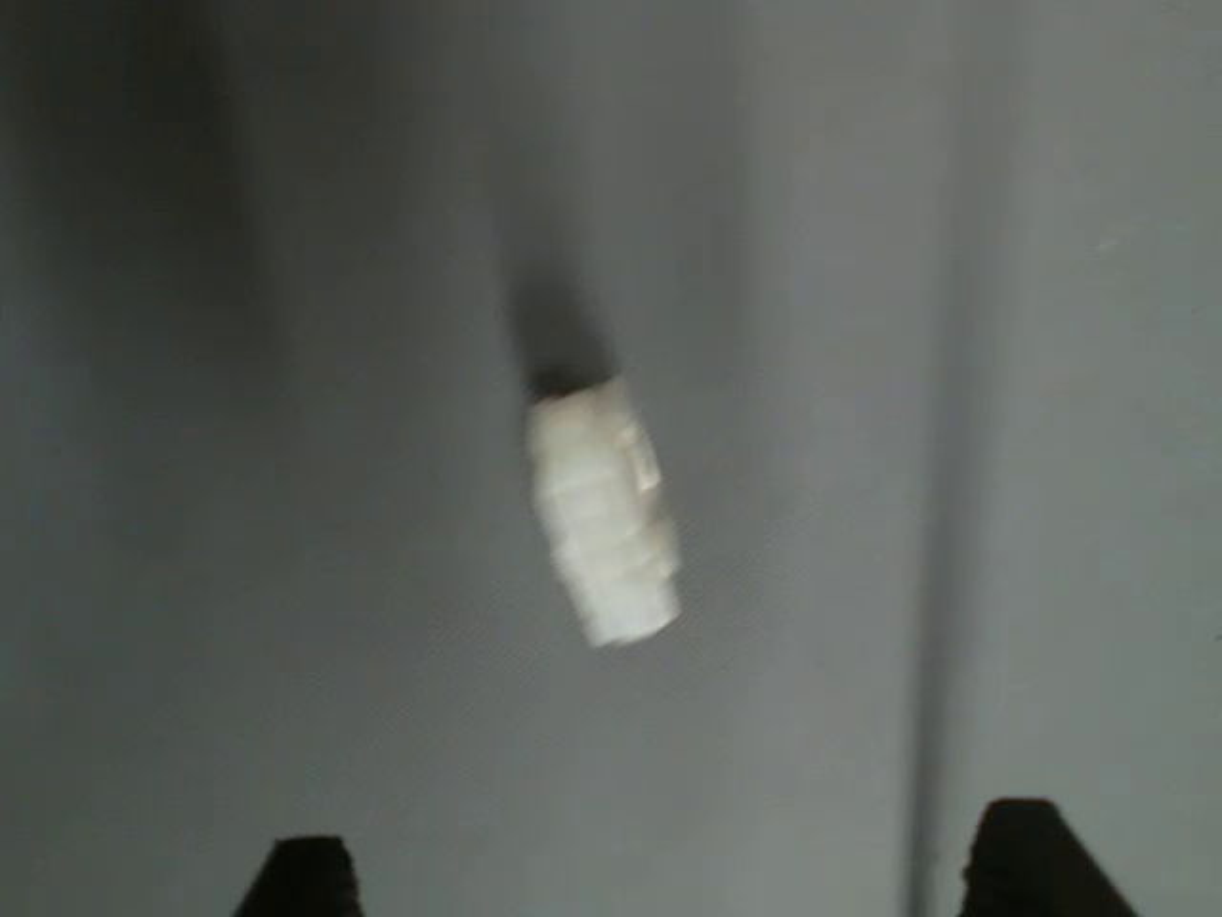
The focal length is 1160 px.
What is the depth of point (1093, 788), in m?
0.200
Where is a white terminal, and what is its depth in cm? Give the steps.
Location: (608, 526)
Edge pixels: (571, 393), (638, 638)
Size in pixels = sqrt((638 - 571)^2 + (638 - 393)^2) = 254 px
Real size: about 3.3 cm
Depth = focal length * real size / size in pixels = 1160 * 3.3 / 254 = 15.1 cm
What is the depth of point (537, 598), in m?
0.176
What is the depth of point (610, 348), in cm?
16.0
